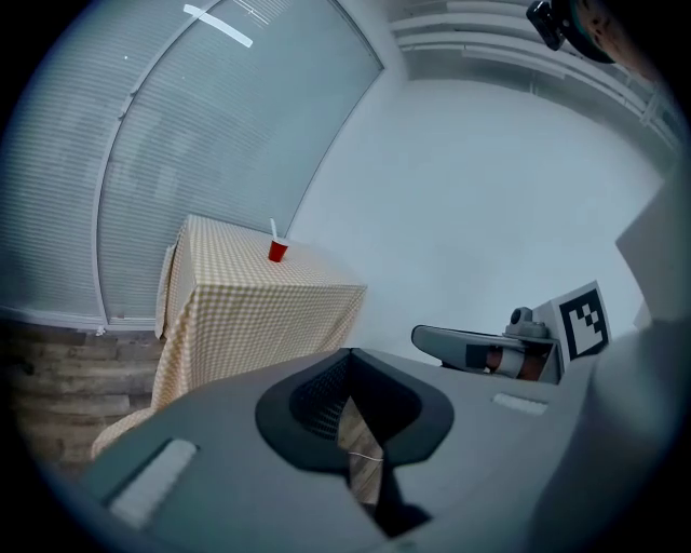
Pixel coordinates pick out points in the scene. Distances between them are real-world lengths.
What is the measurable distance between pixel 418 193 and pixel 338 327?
0.801 m

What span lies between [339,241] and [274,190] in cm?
48.6

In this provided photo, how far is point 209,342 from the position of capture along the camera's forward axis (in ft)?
1.074

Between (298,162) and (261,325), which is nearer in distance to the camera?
(261,325)

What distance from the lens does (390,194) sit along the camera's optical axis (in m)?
0.804

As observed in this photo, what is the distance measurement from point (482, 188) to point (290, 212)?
1080 millimetres

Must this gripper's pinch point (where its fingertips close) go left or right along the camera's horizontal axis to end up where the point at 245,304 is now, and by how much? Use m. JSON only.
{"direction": "left", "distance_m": 0.260}

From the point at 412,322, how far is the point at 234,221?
108.8 centimetres

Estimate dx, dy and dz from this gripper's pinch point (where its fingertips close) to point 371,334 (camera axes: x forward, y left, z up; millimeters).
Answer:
(789, -136, -290)

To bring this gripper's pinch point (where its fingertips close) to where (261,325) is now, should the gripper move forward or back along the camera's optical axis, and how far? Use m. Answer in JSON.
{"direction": "forward", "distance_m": 0.331}

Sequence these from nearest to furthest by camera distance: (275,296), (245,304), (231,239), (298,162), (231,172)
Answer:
1. (245,304)
2. (275,296)
3. (231,239)
4. (231,172)
5. (298,162)

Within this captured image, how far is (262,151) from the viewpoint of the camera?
2.201 ft

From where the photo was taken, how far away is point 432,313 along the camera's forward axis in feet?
2.427

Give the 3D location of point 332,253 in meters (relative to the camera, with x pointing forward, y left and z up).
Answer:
(0.979, 0.090, 0.130)

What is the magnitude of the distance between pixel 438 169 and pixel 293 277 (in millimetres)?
859

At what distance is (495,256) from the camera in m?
0.590

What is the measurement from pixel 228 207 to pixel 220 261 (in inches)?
20.90

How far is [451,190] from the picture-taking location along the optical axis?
0.662 metres

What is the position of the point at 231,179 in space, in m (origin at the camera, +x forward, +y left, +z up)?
(0.641, 0.571, 0.471)

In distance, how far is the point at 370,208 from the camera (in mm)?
856

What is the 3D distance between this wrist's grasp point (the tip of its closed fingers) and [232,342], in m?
0.453

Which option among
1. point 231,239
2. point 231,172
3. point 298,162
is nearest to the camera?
point 231,239

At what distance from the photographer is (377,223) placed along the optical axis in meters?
0.847

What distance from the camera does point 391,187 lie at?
2.615 feet

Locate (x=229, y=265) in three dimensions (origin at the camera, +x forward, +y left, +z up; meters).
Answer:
(0.381, 0.314, 0.026)

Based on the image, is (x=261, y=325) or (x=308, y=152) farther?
(x=308, y=152)
